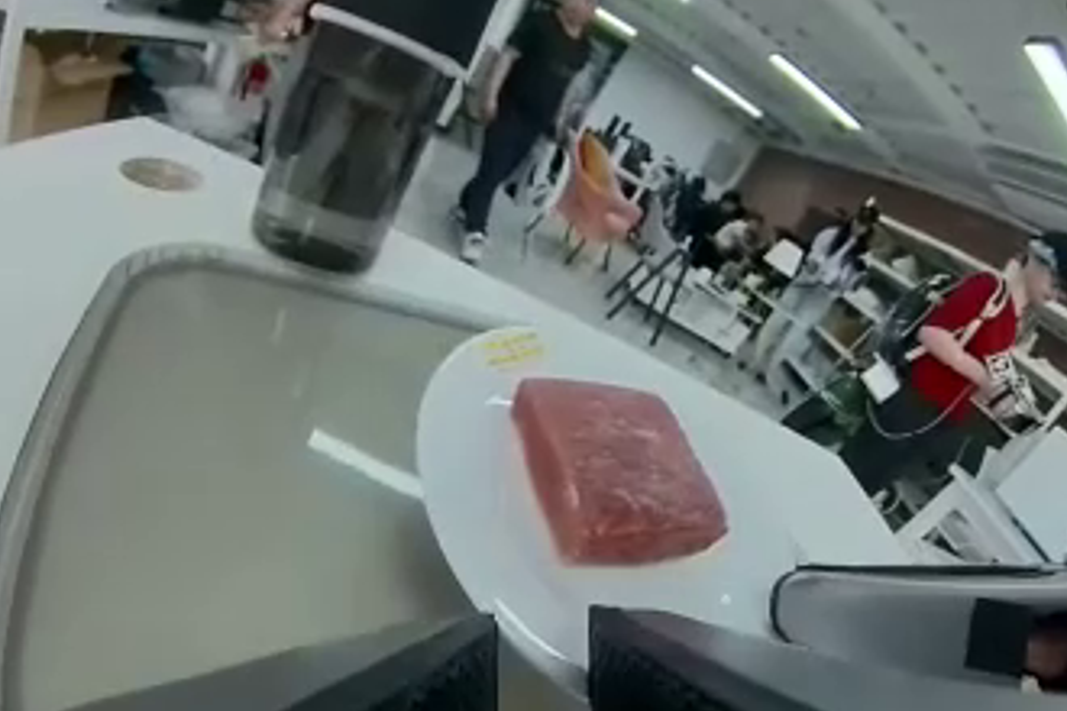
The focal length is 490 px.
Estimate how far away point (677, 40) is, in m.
4.482
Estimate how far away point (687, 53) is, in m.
4.533
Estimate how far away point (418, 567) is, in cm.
15.7
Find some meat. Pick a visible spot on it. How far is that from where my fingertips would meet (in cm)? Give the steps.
Where the fingertips would meet: pixel (578, 590), depth ≈ 11.0 cm
Meat: pixel (615, 476), depth ≈ 14.2 cm
Ahead = object depth - fingertip depth = 14.2 - 11.0 = 3.2 cm
Right of the fingertips ≈ 1.3 cm
Down from the fingertips ≈ -2.0 cm
Total distance = √(ahead² + right² + down²) = √(3.2² + 1.3² + (-2.0)²) = 4.0 cm
